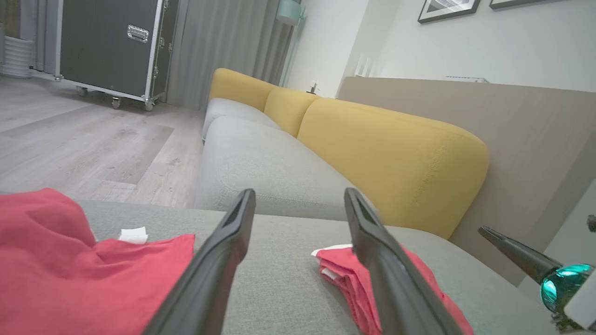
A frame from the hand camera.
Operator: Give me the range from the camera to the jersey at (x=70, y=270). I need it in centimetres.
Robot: It's about 17.9 centimetres away.
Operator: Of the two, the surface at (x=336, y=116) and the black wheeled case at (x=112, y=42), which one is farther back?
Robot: The more distant is the black wheeled case at (x=112, y=42).
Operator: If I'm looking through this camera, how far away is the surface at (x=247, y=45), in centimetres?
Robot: About 312.7 centimetres from the camera.
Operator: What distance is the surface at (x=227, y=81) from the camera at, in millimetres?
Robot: I'd estimate 2472 millimetres.
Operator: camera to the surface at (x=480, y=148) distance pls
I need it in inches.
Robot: Its depth is about 29.3 inches.
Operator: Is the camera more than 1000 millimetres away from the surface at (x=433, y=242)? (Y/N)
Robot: N
